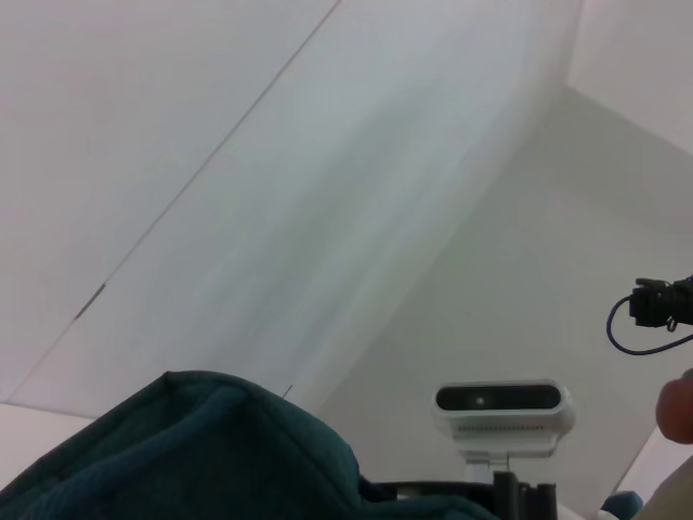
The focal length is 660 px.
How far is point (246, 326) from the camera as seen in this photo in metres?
0.949

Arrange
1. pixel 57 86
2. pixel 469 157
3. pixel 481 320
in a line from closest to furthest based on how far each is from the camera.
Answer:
pixel 57 86
pixel 469 157
pixel 481 320

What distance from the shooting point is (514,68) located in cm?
132.3

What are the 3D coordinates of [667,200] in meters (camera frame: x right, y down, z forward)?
(0.834, -0.159, 1.694)

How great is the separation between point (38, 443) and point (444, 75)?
0.764m

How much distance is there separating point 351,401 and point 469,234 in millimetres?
523

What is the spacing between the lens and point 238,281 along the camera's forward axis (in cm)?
85.1

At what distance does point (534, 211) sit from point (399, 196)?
66.5cm

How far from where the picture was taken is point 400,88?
92.7 cm

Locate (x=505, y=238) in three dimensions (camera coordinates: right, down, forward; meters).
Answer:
(0.426, -0.063, 1.702)

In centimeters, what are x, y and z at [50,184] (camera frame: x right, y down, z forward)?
(-21.9, -5.9, 50.3)

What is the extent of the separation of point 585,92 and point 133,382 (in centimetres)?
146.3

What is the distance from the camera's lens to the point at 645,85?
163.2 centimetres

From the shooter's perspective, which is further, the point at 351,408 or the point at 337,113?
the point at 351,408

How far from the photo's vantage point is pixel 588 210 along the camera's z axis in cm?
171.0

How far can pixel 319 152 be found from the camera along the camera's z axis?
83.4 centimetres

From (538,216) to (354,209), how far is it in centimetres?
83.1

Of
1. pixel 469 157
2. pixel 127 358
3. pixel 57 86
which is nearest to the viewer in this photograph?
pixel 57 86

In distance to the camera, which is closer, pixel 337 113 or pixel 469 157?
pixel 337 113

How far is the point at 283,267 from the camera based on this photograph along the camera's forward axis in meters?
0.939

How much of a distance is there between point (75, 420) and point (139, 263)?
196mm

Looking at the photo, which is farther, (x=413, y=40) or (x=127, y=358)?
(x=413, y=40)

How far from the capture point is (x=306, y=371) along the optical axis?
1.312 m
